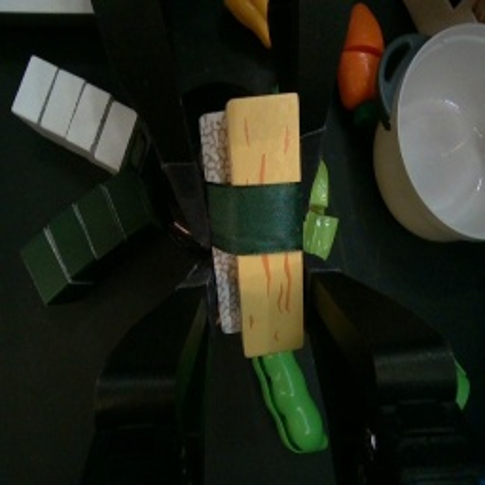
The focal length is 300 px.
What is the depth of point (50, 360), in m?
0.229
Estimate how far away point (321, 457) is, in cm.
22.8
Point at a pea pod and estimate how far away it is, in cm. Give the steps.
Position in the image: (296, 417)
Opposite edges: (271, 411), (309, 395)
Span in the image = √((309 - 271)² + (411 - 395)²) = 41 px
Actual span ≈ 2.9 cm
Distance from the camera = focal length × actual span / span in the image = 300 × 2.9 / 41 = 21.2 cm
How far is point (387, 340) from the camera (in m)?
0.077
